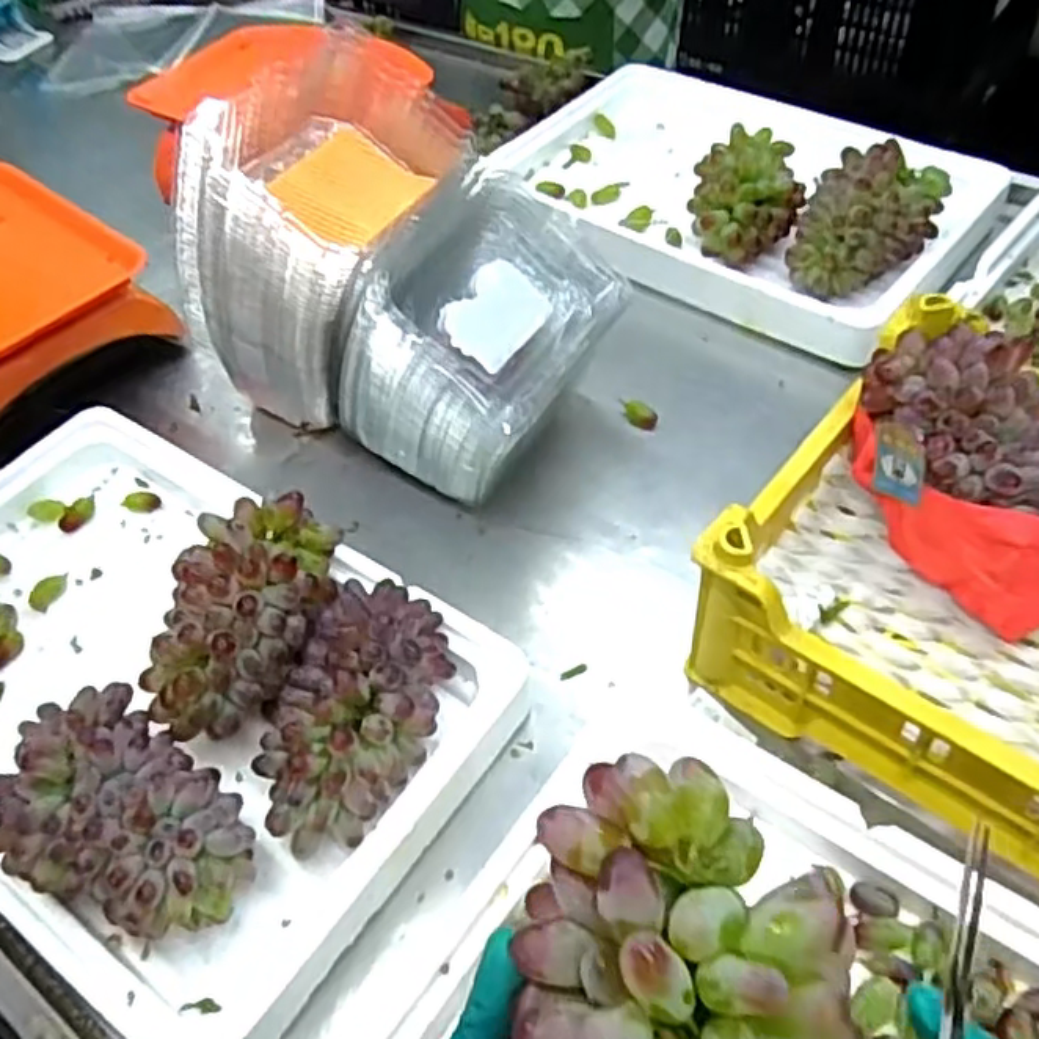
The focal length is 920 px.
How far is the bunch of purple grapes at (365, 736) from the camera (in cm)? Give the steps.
Edge pixels: (423, 598), (294, 856)
Physical size ≈ 17.6 cm
Size in pixels = √((423 − 294)² + (856 − 598)²) = 288 px
Depth = focal length × physical size ÷ size in pixels = 920 × 17.6 ÷ 288 = 56.2 cm
